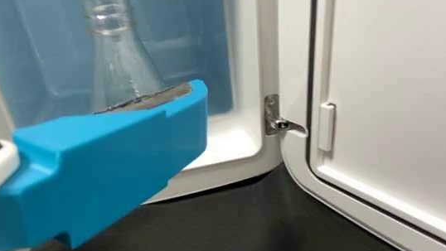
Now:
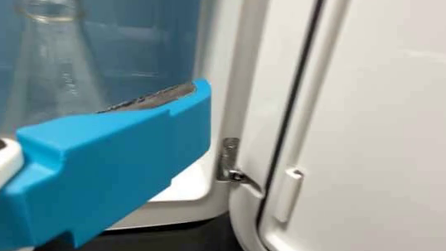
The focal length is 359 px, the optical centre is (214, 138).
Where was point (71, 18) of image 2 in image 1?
[127, 27]
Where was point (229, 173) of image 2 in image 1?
[275, 124]
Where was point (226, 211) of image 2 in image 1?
[281, 161]
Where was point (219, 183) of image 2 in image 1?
[269, 137]
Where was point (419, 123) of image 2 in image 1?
[414, 29]
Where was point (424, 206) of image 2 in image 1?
[435, 96]
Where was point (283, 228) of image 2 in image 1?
[330, 156]
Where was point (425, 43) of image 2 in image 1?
out of view
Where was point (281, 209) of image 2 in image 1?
[324, 140]
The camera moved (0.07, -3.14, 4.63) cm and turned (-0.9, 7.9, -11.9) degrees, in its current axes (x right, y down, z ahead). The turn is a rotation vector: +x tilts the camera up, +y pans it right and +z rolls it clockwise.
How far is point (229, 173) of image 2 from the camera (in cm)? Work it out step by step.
In image 1: (275, 124)
Lens distortion: small
Corrected for the turn = (275, 124) rotated by (0.9, -7.9, 11.9) degrees = (227, 126)
Parallax in y = 126 - 173 = -47 px
Pixels from centre = 126 - 138 = -12 px
Depth = (focal length × move down - pixels from centre × move ahead) / parallax = (359 × (-3.14) - (-12) × 4.63) / (-47) = (-1127.26 - (-55.56)) / (-47) = -1071.7 / (-47) = 22.8 cm
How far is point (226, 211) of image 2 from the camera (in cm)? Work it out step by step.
In image 1: (281, 161)
Lens distortion: small
Corrected for the turn = (281, 161) rotated by (0.9, -7.9, 11.9) degrees = (226, 163)
Parallax in y = 163 - 211 = -48 px
Pixels from centre = 163 - 138 = 25 px
Depth = (focal length × move down - pixels from centre × move ahead) / parallax = (359 × (-3.14) - 25 × 4.63) / (-48) = (-1127.26 - 115.75) / (-48) = -1243.01 / (-48) = 25.9 cm
